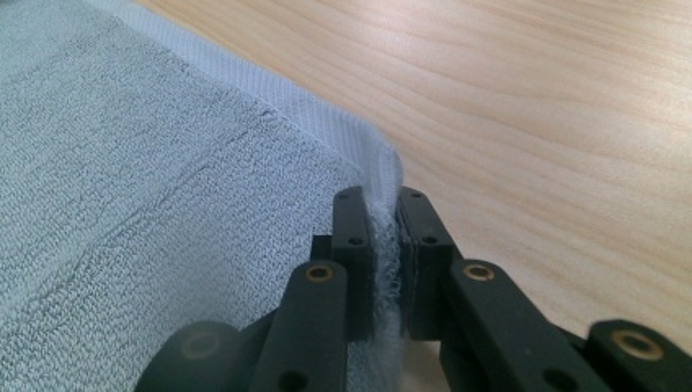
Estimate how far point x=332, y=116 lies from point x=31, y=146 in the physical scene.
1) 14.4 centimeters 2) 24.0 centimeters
1) 14.4 centimeters
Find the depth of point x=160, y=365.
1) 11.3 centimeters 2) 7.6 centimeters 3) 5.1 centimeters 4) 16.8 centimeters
3) 5.1 centimeters
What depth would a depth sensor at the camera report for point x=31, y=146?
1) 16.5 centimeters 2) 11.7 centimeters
1) 16.5 centimeters
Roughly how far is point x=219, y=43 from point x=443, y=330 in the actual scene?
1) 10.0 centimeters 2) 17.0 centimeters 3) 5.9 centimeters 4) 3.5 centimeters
2) 17.0 centimeters
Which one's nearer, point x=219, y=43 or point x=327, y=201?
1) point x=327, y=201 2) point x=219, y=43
1) point x=327, y=201
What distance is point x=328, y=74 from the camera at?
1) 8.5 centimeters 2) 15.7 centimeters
2) 15.7 centimeters
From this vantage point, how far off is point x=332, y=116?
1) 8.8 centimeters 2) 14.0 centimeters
2) 14.0 centimeters
